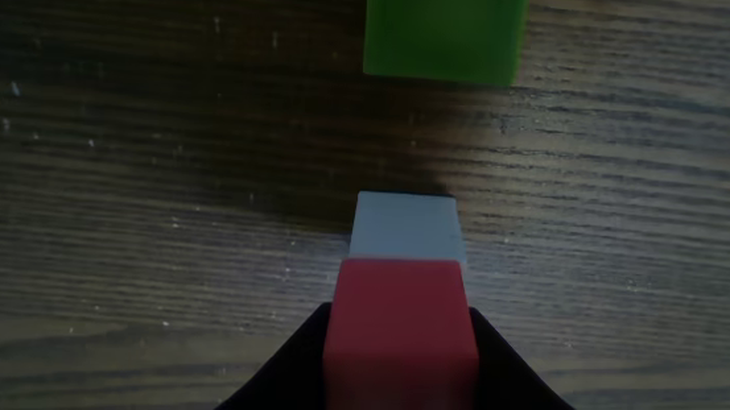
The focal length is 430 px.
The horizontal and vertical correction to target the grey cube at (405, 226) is 0 centimeters right and 2 centimeters up.
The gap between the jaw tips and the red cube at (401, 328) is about 2 centimeters.
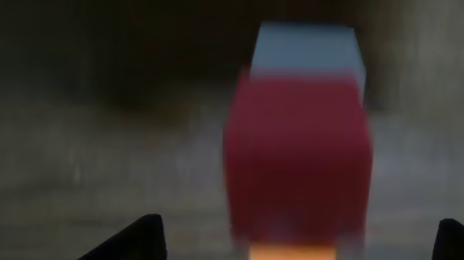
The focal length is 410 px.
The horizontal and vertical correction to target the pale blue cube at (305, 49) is 0 centimeters right and 4 centimeters up.
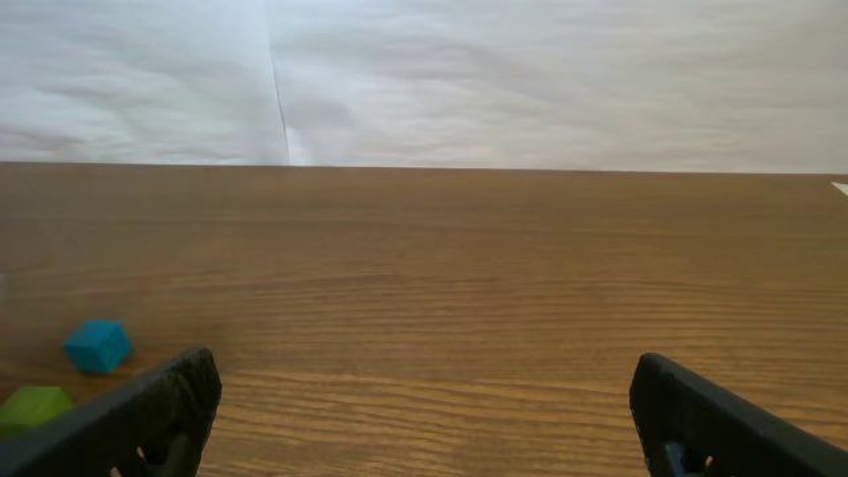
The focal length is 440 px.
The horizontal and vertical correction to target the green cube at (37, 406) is 24 centimeters left and 14 centimeters down.
